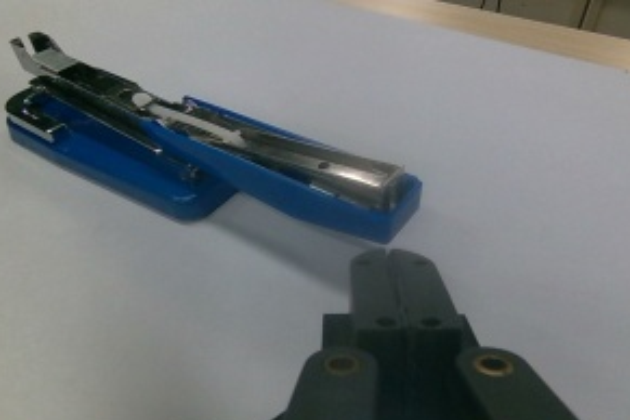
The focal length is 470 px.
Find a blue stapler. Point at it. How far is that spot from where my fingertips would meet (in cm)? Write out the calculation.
Where the fingertips would meet: pixel (382, 286), depth ~ 11.2 cm
Blue stapler: pixel (178, 154), depth ~ 18.7 cm
Ahead = object depth - fingertip depth = 18.7 - 11.2 = 7.5 cm
Right of the fingertips ~ -7.5 cm
Down from the fingertips ~ -4.8 cm
Total distance = sqrt(ahead**2 + right**2 + down**2) = sqrt(7.5**2 + (-7.5)**2 + (-4.8)**2) = 11.6 cm
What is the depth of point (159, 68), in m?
0.28
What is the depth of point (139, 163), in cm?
20.2
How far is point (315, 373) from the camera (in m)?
0.07
